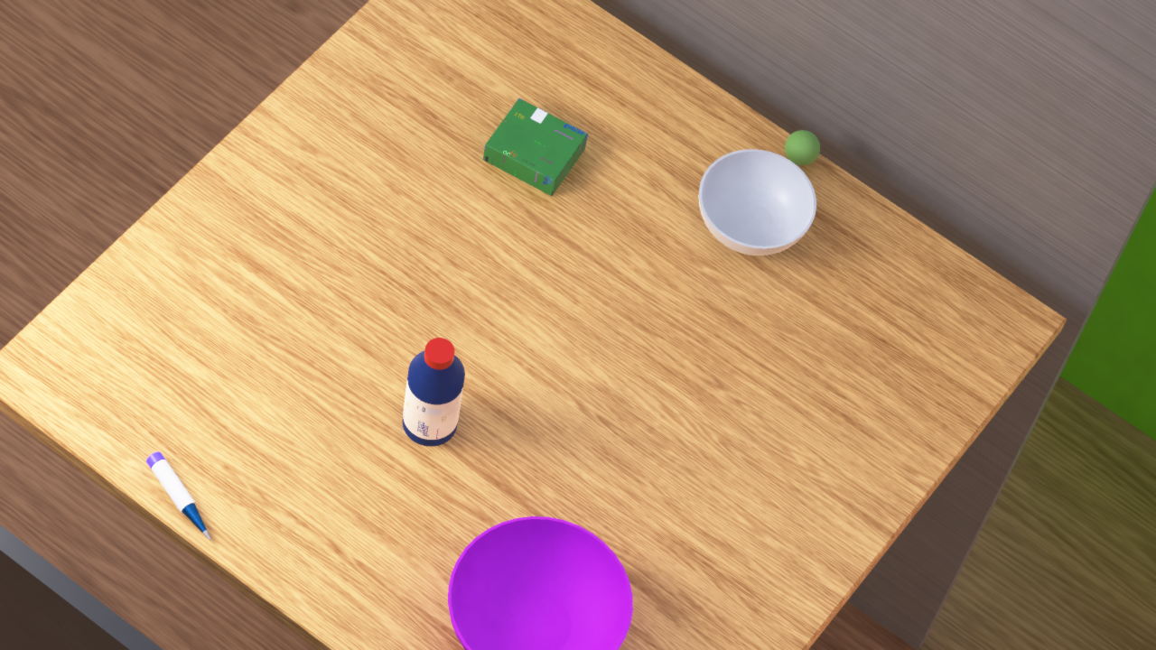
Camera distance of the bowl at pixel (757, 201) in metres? 3.22
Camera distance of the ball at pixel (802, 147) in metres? 3.22
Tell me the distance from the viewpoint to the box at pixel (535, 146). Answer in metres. 3.19
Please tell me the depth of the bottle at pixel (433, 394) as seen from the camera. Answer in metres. 2.93
